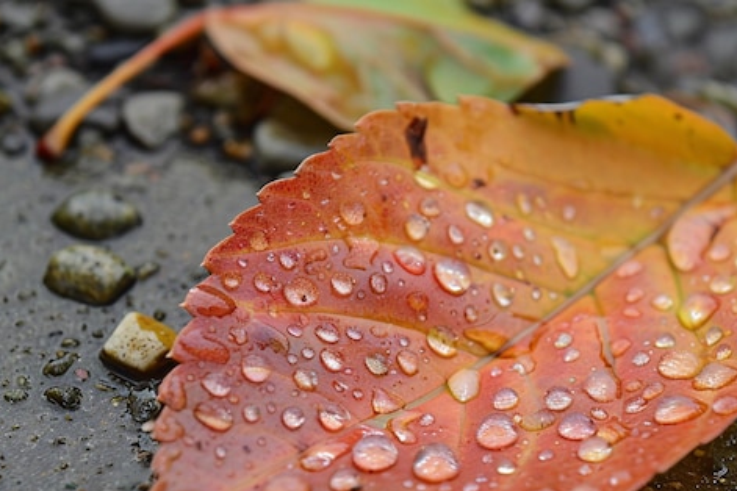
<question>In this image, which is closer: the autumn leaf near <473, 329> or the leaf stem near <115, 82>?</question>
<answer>The closer one is the autumn leaf.</answer>
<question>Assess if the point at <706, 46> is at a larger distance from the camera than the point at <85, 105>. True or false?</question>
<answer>True</answer>
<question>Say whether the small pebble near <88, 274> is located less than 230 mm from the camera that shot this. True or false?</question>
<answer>True</answer>
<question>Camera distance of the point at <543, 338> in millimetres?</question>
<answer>Around 147 mm.</answer>
